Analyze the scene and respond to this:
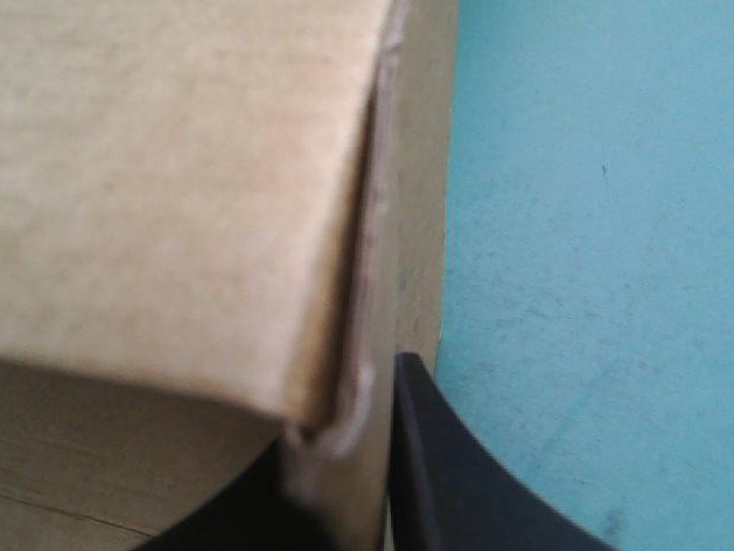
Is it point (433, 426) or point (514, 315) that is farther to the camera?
point (514, 315)

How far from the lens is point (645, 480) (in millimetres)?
205

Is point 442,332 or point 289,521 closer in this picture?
point 289,521

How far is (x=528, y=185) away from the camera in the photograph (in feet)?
0.809

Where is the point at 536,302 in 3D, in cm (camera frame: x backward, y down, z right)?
(-23.0, 1.1, 6.7)

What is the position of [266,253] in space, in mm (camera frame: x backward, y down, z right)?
(-73, -3, -13)

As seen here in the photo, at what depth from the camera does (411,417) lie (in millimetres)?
94

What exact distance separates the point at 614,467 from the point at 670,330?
0.055 m

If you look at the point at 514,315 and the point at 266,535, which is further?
the point at 514,315

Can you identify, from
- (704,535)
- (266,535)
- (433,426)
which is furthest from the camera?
(704,535)

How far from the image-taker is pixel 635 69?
25.9 centimetres

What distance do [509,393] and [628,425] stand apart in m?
0.042

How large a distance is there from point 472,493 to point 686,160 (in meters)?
0.219

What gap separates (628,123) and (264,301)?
0.230 metres

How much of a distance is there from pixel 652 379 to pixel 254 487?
185mm

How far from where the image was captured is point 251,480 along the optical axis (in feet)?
0.249

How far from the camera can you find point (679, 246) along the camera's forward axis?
0.753ft

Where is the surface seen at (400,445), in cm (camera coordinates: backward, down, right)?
(-9.2, 2.6, 0.5)

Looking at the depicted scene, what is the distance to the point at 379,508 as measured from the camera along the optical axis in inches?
3.56

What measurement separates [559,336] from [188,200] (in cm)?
18.1

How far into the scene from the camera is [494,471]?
0.080m

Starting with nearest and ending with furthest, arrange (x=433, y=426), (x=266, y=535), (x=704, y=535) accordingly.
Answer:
(x=266, y=535)
(x=433, y=426)
(x=704, y=535)

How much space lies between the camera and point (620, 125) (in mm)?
250
